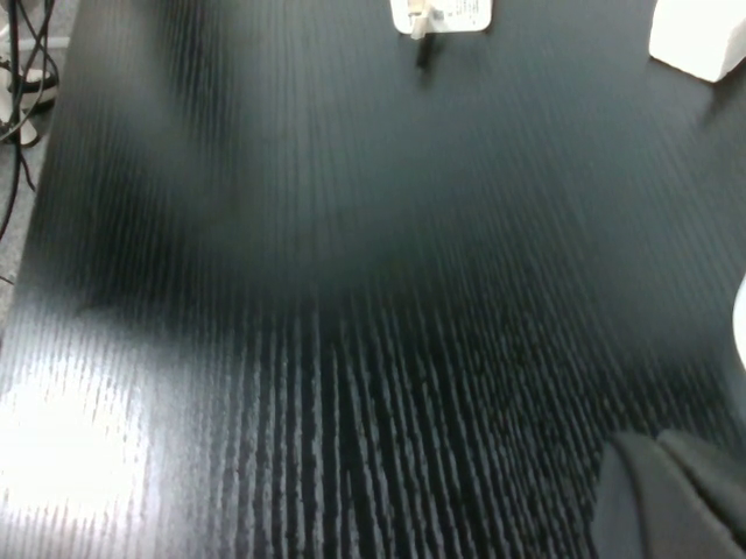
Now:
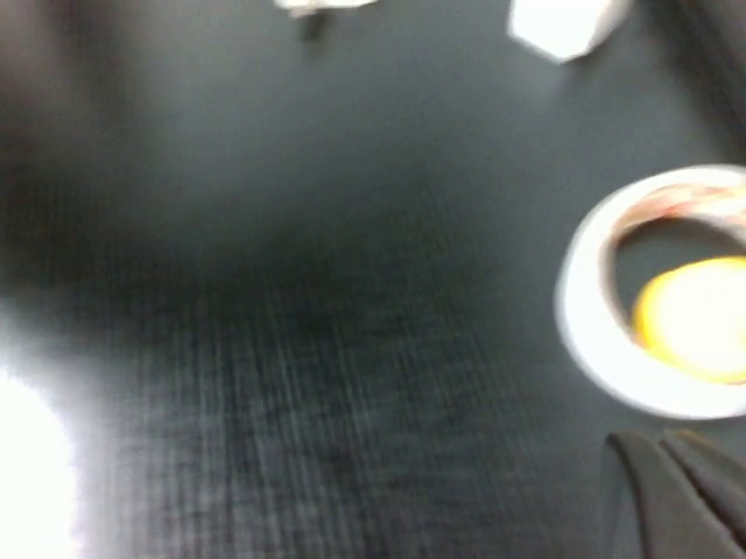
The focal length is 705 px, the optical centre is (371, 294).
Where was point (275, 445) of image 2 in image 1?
[389, 479]
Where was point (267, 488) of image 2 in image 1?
[376, 529]
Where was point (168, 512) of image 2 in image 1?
[264, 547]
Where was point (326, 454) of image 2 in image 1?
[448, 494]
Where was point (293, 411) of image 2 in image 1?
[408, 443]
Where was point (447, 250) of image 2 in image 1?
[582, 275]
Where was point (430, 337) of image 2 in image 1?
[566, 368]
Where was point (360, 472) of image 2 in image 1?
[487, 517]
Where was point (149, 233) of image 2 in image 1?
[258, 247]
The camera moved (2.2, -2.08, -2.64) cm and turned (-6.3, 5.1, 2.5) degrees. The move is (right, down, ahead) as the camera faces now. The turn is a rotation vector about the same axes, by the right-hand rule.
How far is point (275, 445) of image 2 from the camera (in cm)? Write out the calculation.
Match in image 1: (389, 479)
Lens distortion: small
Corrected for the turn = (389, 479) rotated by (6.3, -5.1, -2.5) degrees = (333, 399)
Disparity in x = 333 - 275 = 58 px
Pixels from centre = 333 - 371 = -38 px
Depth = (focal length * move right - pixels from centre * move ahead) / disparity = (705 * 2.2 - (-38) * (-2.64)) / 58 = (1551 - 100.32) / 58 = 1450.68 / 58 = 25.0 cm
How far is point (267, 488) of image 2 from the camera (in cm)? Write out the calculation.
Match in image 1: (376, 529)
Lens distortion: small
Corrected for the turn = (376, 529) rotated by (6.3, -5.1, -2.5) degrees = (322, 447)
Disparity in x = 322 - 267 = 55 px
Pixels from centre = 322 - 371 = -49 px
Depth = (focal length * move right - pixels from centre * move ahead) / disparity = (705 * 2.2 - (-49) * (-2.64)) / 55 = (1551 - 129.36) / 55 = 1421.64 / 55 = 25.8 cm
